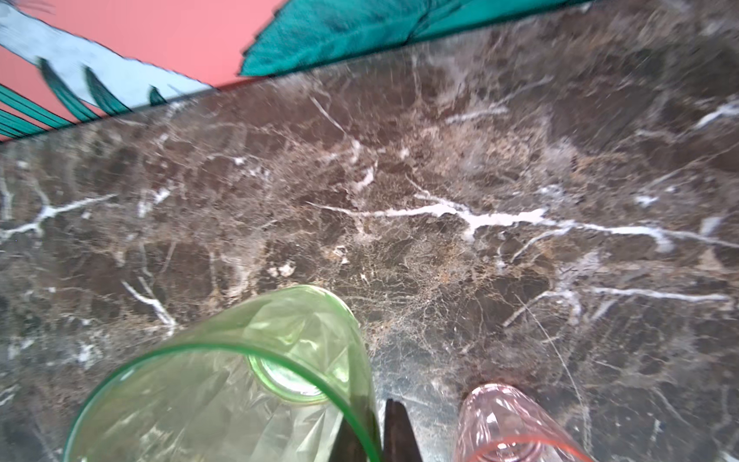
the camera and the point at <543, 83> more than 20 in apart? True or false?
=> False
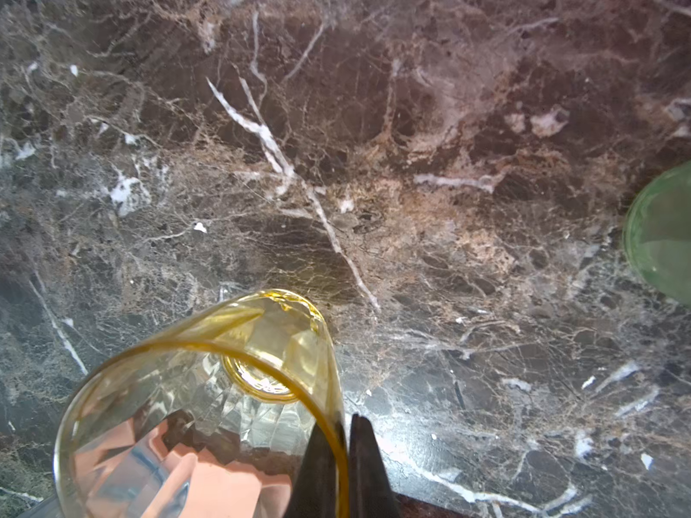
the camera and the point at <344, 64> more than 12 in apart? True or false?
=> False
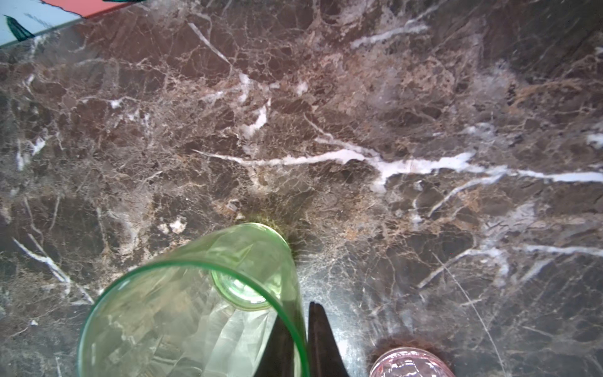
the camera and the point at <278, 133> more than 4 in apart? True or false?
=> True
